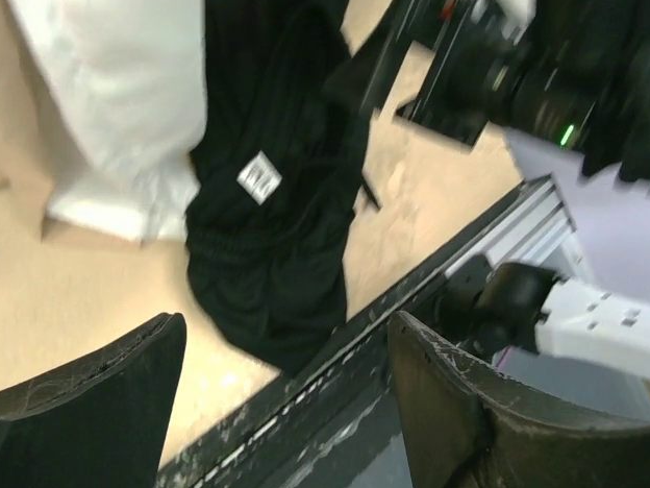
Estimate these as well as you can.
Input: Which object lies further away from the lens, pixel (46, 471) or pixel (472, 262)?
Output: pixel (472, 262)
Input: whether pixel (448, 169) is farther from the viewer than pixel (2, 230)
Output: Yes.
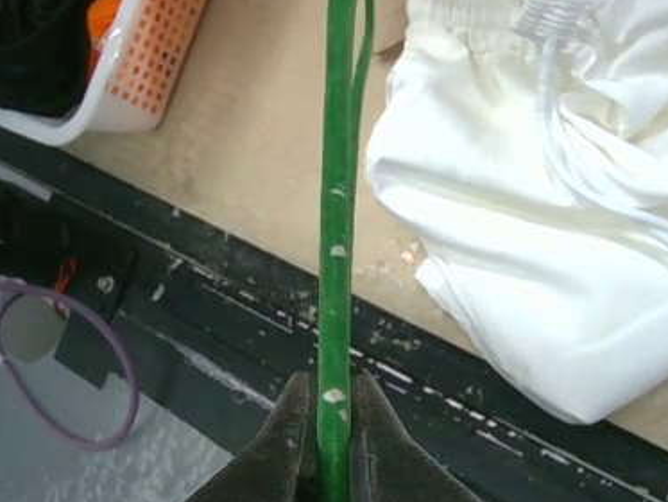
Input: Which object lies further away from the lens, pixel (565, 83) or pixel (77, 264)?
Output: pixel (77, 264)
Input: whether pixel (299, 483) is farther from the viewer than pixel (620, 230)
Output: No.
